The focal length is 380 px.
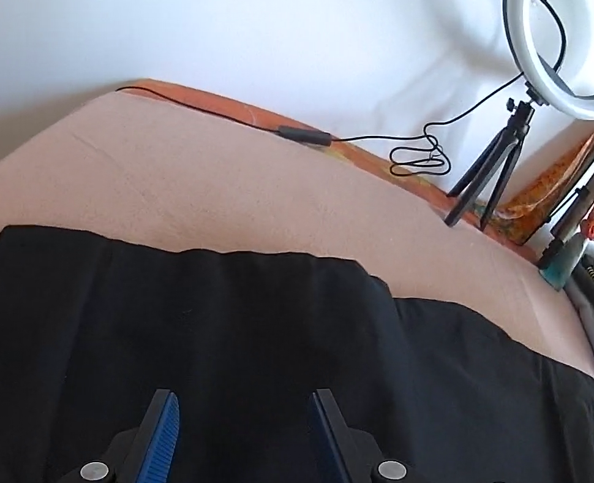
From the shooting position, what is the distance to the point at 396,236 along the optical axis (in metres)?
0.386

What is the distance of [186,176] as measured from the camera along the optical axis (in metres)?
0.325

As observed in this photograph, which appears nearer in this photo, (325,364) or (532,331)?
(325,364)

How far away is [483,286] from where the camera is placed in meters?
0.395

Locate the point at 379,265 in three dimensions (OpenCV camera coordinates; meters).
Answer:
(0.075, 0.020, 0.332)

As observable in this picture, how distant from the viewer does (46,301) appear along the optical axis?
17.4cm

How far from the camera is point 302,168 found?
418 millimetres

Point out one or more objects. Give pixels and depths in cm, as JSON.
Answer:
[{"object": "pink blanket", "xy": [190, 170], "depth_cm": 33.6}, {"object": "tripod", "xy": [513, 125], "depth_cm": 42.8}]

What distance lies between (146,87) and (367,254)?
15.14 inches

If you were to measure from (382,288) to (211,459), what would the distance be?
0.165m

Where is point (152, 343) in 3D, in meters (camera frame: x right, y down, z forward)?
(-0.076, 0.053, 0.182)

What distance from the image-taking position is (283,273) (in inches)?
9.67

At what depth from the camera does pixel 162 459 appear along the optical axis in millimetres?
82

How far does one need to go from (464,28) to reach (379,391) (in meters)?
0.499

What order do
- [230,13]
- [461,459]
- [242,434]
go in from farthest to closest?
[230,13], [461,459], [242,434]

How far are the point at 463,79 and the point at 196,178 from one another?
0.412 m

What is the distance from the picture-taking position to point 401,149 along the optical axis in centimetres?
55.9

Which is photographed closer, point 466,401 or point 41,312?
point 41,312
